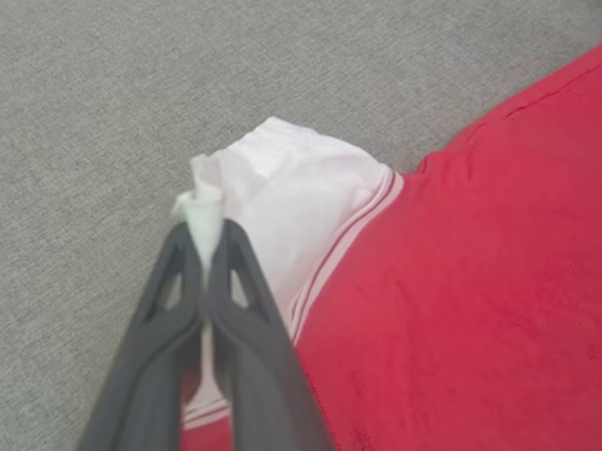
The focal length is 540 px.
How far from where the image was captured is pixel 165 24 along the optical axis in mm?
306

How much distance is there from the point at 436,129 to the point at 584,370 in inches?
5.18

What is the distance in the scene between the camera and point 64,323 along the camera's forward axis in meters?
0.218

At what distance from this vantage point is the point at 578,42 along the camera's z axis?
34.9 centimetres

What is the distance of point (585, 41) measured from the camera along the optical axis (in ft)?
1.148

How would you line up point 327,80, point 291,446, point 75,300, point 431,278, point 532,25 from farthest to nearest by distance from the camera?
point 532,25 > point 327,80 > point 431,278 > point 75,300 > point 291,446

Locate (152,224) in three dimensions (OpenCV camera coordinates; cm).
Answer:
(-6.7, -0.1, 24.3)

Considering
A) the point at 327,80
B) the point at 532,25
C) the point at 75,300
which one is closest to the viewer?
the point at 75,300

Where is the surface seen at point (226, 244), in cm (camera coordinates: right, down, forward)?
(-1.3, 0.3, 9.3)

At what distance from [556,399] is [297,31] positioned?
227 millimetres

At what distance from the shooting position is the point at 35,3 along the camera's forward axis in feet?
1.005

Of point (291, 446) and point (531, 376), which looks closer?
point (291, 446)

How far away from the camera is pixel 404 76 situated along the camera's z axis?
0.309 metres

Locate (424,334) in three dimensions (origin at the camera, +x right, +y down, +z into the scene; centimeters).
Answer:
(5.2, 4.6, 24.4)

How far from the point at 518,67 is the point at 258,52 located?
15.1cm

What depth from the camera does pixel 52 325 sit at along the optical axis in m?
0.216

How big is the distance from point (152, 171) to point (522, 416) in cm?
19.3

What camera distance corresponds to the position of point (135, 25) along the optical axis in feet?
0.992

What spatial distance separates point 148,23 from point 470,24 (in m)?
0.194

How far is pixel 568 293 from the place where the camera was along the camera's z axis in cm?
26.8

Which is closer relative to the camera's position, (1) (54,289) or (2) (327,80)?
(1) (54,289)

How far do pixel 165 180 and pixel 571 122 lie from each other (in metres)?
0.221
